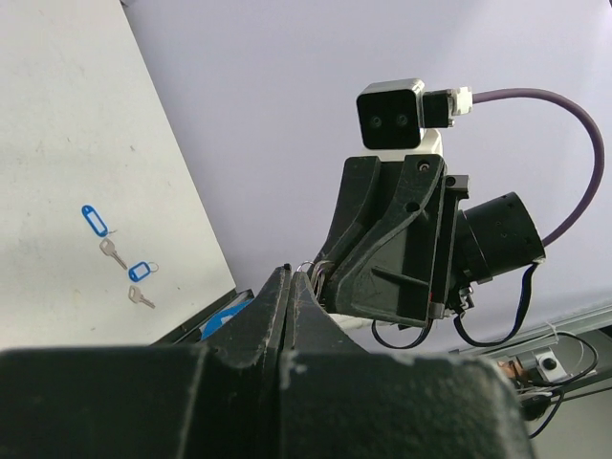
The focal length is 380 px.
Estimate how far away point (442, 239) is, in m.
0.232
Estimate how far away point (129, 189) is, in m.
0.615
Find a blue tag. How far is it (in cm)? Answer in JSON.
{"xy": [95, 220], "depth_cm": 51.5}
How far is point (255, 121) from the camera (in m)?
0.858
